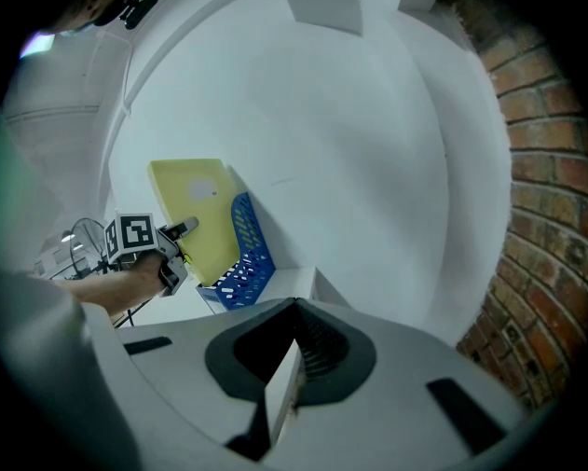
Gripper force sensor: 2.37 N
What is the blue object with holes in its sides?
It is a blue perforated holder, like a magazine or file holder.
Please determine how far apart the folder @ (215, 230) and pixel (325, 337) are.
They're about 36.1cm apart.
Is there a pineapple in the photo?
No, there is no pineapple in the photo.
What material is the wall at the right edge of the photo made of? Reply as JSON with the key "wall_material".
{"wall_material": "brick"}
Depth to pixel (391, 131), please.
Close to 27.0cm.
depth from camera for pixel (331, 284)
I'd say 49.8cm.
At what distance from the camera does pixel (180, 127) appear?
Around 40.8cm.
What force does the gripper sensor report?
2.37 N
